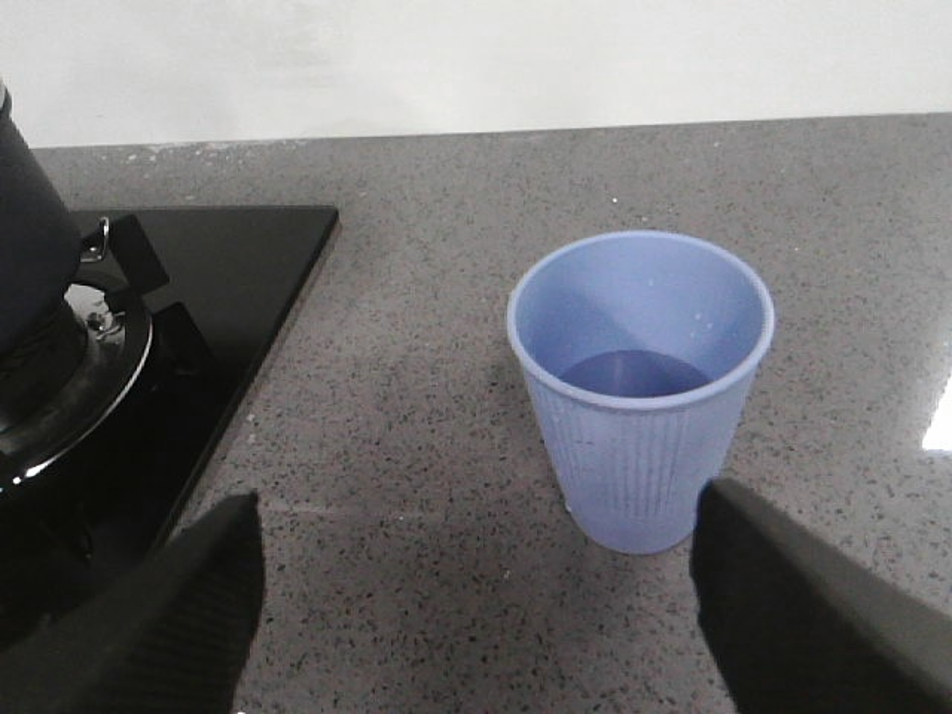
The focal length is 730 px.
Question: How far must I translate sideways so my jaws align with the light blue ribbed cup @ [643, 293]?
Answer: 2.4 inches right

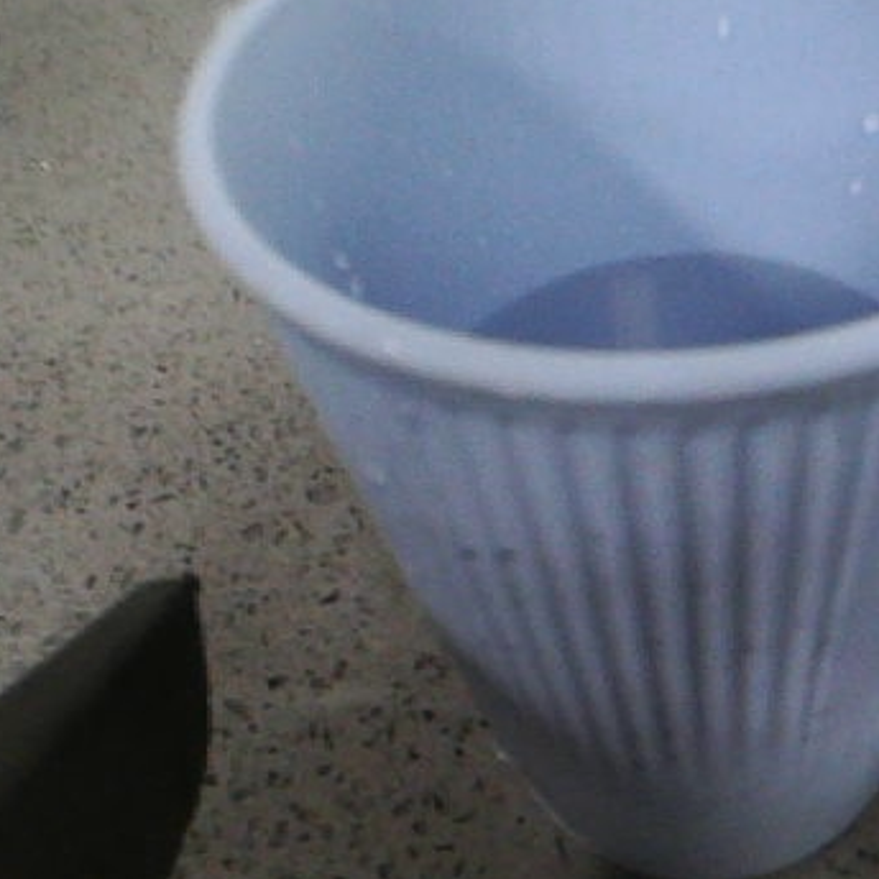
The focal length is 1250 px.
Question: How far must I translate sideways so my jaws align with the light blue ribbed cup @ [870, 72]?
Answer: 1.1 inches right

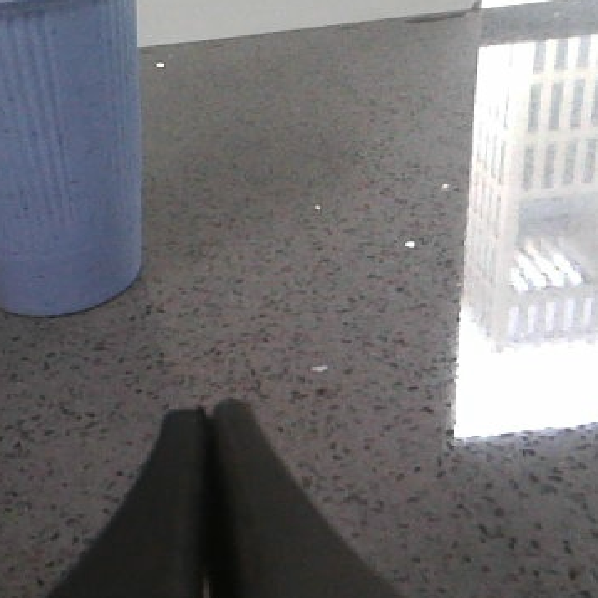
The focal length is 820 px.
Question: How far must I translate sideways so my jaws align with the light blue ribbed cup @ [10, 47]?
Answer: 2.1 inches left

